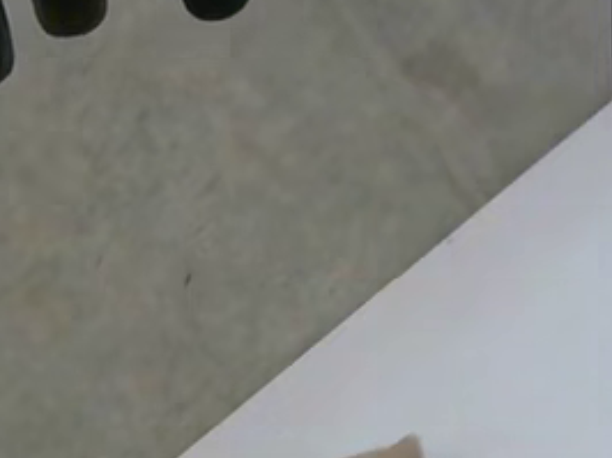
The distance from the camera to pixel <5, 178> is 632 millimetres.
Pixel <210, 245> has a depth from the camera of 665 millimetres.
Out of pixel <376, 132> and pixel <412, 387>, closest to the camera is pixel <412, 387>.
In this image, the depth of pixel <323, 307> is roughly 686 millimetres.
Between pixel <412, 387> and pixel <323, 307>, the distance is 202 millimetres.
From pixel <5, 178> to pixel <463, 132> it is 337 millimetres.
